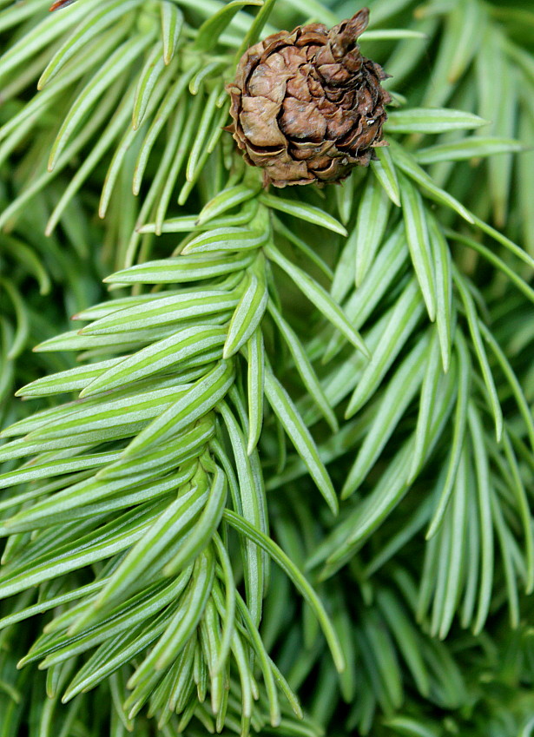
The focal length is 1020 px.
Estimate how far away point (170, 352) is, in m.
0.16
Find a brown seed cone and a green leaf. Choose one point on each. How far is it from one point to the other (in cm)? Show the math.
Brown seed cone: pixel (308, 103), depth ~ 16.4 cm
Green leaf: pixel (483, 515), depth ~ 19.5 cm
Gap in the image plane ~ 7.9 cm
Depth gap = 19.5 - 16.4 = 3.1 cm
Total distance = sqrt(gap in the image plane**2 + depth gap**2) = sqrt(7.9**2 + 3.1**2) = 8.5 cm
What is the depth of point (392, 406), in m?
0.19
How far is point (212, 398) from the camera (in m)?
0.17
